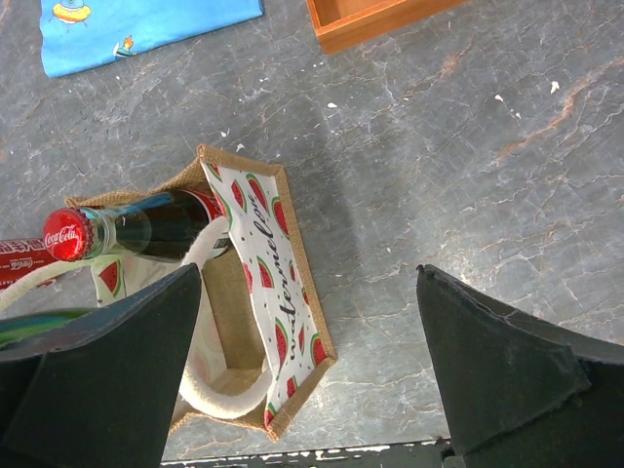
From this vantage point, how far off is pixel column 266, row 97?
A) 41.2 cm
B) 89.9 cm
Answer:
A
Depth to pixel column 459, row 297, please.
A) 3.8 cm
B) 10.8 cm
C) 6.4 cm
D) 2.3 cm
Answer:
B
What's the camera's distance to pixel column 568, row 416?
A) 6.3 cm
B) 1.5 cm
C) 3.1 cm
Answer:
A
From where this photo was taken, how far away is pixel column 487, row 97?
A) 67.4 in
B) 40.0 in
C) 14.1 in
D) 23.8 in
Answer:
C
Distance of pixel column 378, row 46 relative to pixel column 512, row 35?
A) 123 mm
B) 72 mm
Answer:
A
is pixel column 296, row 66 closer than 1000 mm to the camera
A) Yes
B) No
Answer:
A
